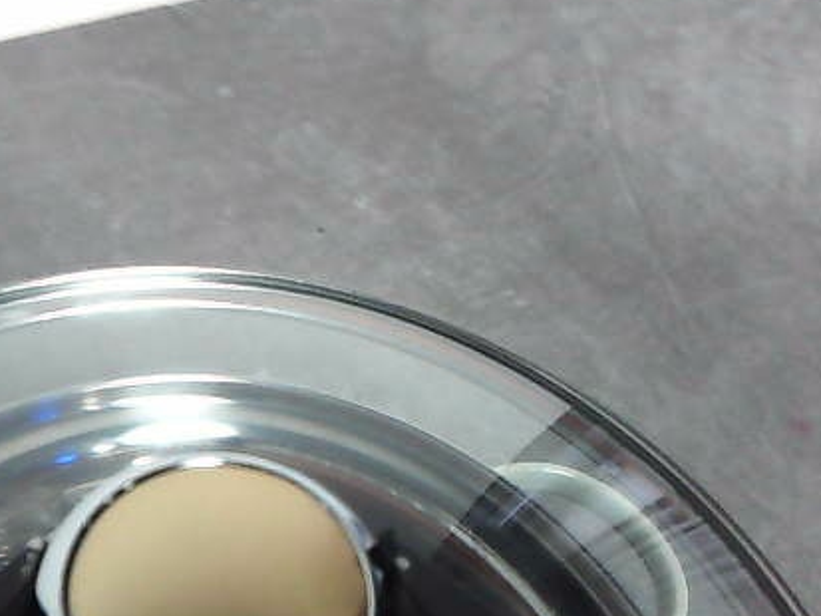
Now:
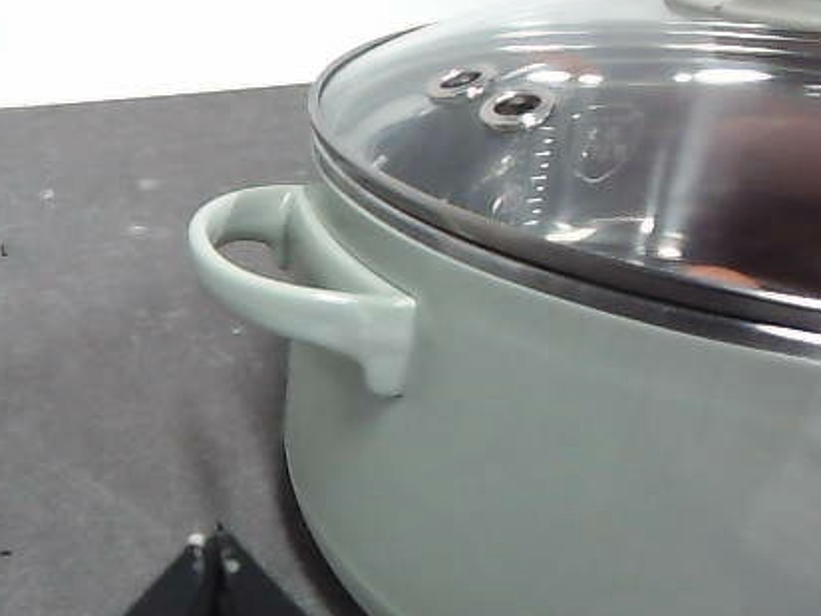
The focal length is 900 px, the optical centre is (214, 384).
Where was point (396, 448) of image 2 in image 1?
out of view
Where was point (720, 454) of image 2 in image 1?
out of view
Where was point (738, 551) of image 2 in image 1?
out of view
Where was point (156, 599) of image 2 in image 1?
on the gripper
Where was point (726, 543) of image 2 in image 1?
out of view
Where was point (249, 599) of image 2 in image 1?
on the gripper
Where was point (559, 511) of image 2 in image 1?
out of view
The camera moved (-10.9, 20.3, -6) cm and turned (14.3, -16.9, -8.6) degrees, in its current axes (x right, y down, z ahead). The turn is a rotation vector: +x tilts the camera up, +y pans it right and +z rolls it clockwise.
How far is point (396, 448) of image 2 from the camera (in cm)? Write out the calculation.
Match in image 1: out of view, so can't triangulate
Estimated depth ≈ 21.5 cm
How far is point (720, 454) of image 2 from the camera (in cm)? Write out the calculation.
Match in image 1: out of view, so can't triangulate
Estimated depth ≈ 16.4 cm
